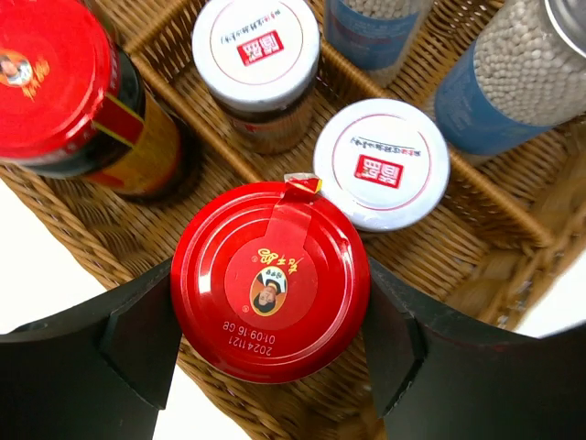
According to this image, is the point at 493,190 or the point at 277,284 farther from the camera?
the point at 493,190

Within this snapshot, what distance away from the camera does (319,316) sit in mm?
99

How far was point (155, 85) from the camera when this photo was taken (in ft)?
0.707

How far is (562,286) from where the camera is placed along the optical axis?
0.828ft

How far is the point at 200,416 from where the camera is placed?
0.327ft

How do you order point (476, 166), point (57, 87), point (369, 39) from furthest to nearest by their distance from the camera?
point (476, 166)
point (369, 39)
point (57, 87)

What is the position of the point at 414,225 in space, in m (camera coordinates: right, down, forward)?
(0.091, 0.002, 0.254)

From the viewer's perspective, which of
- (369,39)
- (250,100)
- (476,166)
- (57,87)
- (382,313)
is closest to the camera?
(382,313)

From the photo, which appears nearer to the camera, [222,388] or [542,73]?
[542,73]

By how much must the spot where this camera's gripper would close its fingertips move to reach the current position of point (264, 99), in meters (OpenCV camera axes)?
(-0.005, -0.075, 0.019)

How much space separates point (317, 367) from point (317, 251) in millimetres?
33

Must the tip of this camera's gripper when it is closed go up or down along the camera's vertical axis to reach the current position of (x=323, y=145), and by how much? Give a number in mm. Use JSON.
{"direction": "up", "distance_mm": 53}

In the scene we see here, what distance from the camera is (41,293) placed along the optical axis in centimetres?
26.4

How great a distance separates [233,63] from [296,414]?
0.666 ft

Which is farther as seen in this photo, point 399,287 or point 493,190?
point 493,190

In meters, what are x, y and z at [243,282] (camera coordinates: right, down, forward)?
(-0.012, 0.017, 0.102)

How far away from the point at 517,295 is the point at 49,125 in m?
0.234

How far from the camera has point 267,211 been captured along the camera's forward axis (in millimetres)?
108

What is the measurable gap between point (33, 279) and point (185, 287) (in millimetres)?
226

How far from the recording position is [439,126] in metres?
0.216

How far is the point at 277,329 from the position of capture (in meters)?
0.100

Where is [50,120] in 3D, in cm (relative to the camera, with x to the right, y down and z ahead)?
(-8.3, -3.6, 12.6)

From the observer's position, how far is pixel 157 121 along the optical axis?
7.13 inches

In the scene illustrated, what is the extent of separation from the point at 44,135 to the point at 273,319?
4.07 inches

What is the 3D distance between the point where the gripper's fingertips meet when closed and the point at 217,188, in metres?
0.127

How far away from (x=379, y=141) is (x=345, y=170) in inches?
0.79

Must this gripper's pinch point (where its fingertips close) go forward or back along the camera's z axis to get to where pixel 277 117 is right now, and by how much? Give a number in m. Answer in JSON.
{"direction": "forward", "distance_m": 0.042}
